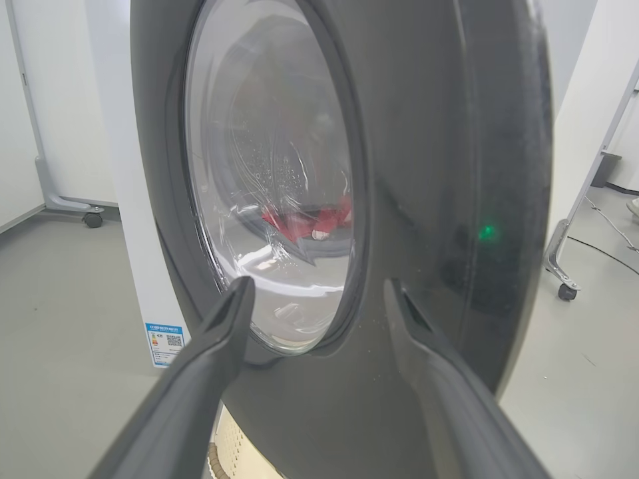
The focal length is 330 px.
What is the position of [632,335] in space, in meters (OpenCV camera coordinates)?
(0.891, 0.275, 0.883)

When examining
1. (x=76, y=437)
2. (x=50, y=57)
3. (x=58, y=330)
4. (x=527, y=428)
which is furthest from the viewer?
(x=50, y=57)

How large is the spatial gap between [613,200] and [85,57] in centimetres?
302.5

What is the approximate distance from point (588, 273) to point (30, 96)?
6.387ft

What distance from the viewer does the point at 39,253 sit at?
3.089ft

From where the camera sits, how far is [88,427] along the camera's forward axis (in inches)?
20.59

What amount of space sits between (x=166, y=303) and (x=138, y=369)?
20.1 centimetres

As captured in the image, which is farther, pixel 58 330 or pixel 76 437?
pixel 58 330

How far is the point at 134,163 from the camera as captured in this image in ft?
1.427

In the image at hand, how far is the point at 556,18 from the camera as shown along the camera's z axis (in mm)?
338

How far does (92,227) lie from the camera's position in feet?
3.566

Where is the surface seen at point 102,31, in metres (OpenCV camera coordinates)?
(-0.257, -0.246, 0.372)

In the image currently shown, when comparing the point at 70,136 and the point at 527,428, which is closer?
the point at 527,428

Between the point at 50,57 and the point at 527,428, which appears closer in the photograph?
the point at 527,428

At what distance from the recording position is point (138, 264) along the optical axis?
0.510m

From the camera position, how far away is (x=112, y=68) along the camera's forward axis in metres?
0.387

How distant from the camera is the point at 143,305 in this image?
21.49 inches

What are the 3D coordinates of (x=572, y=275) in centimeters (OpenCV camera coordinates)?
(93.1, 13.6, 116.8)

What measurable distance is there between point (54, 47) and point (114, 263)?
60.2cm

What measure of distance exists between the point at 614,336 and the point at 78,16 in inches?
65.84

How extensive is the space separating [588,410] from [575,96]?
0.798 meters

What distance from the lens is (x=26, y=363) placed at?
0.617m

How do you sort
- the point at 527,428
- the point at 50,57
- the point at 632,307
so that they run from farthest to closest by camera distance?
the point at 632,307 → the point at 50,57 → the point at 527,428
